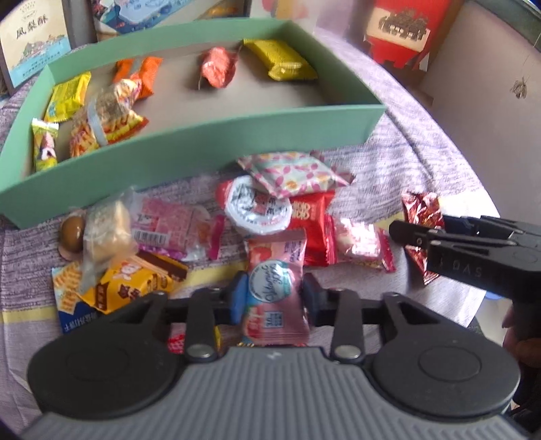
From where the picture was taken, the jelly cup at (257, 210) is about 171 mm away.
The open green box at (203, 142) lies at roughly 177 mm from the camera.
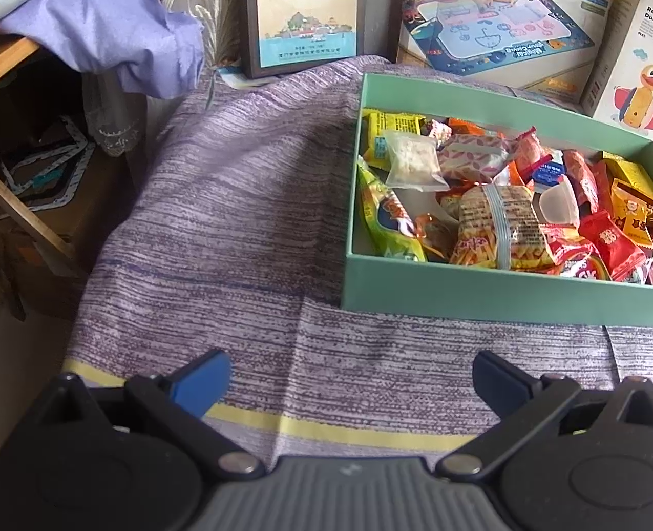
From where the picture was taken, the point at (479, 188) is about 263 mm away.
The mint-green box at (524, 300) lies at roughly 223 mm from the camera.
